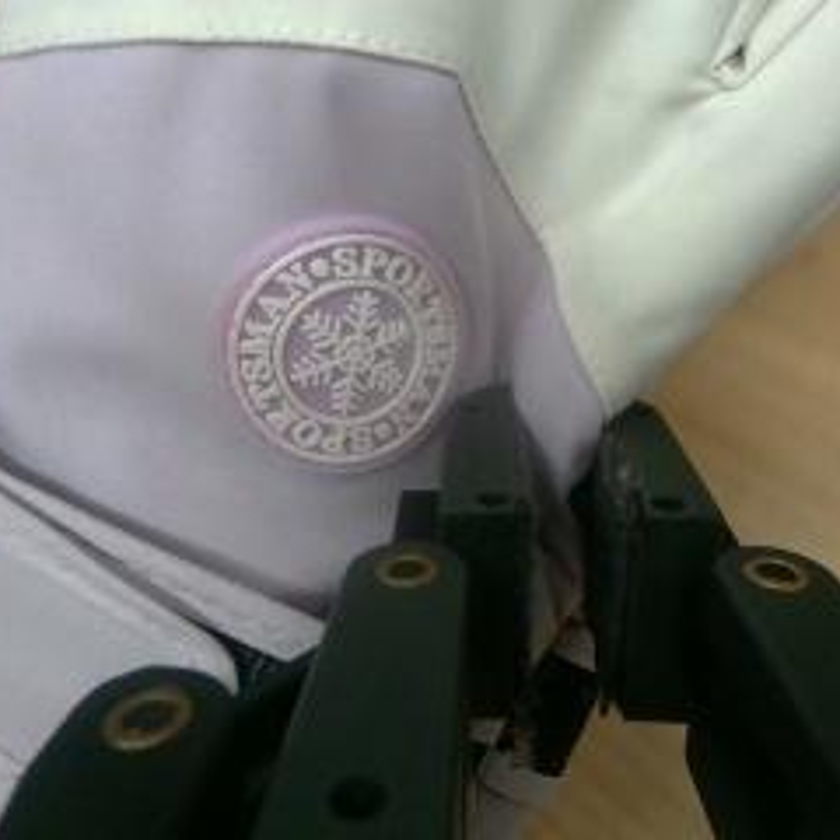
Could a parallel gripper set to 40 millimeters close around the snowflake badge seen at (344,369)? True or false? true
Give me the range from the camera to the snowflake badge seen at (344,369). 8.6 centimeters
